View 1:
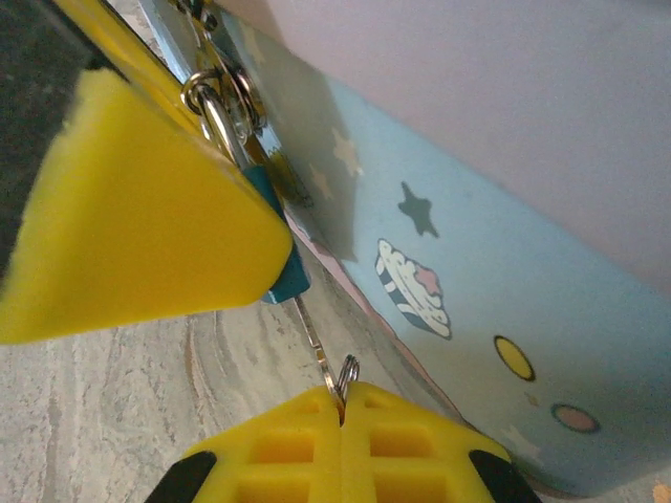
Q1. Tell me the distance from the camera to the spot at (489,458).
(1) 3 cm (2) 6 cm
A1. 2

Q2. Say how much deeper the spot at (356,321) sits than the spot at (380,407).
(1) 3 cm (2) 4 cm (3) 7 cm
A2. 2

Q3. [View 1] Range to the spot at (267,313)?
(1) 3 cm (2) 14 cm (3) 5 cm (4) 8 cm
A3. 2

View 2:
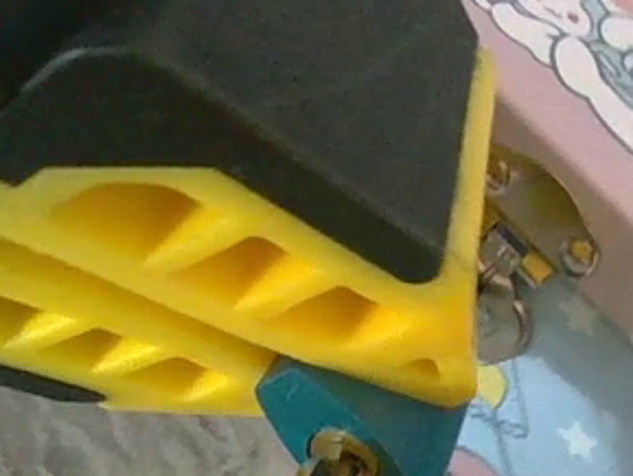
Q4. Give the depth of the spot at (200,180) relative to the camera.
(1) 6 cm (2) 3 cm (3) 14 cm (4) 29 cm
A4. 1

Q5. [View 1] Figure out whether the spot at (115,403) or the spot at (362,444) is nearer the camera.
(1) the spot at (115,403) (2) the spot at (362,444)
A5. 2

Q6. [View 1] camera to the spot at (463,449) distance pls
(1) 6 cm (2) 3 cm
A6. 1

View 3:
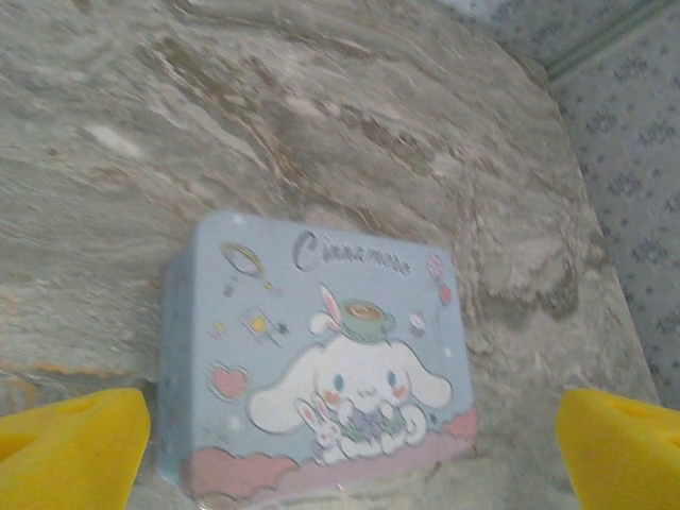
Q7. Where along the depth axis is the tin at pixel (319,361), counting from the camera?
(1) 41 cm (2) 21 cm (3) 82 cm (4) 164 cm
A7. 2

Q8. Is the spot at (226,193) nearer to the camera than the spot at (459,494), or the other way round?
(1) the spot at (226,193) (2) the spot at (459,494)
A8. 1

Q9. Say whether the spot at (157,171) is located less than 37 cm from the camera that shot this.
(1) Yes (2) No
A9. 1

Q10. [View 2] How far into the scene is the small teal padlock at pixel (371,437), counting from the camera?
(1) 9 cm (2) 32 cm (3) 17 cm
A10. 1

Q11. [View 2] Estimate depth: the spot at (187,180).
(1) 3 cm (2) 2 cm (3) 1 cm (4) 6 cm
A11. 4

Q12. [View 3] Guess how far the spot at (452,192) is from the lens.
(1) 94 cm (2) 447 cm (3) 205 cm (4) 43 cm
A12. 4

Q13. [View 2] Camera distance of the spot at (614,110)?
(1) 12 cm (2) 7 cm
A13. 1

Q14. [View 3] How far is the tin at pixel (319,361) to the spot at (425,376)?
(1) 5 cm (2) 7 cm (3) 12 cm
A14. 2

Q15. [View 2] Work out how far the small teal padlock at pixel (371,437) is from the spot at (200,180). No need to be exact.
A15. 4 cm

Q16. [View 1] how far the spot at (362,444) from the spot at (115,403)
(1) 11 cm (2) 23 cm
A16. 1

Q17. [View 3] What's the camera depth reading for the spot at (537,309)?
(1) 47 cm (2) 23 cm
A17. 1

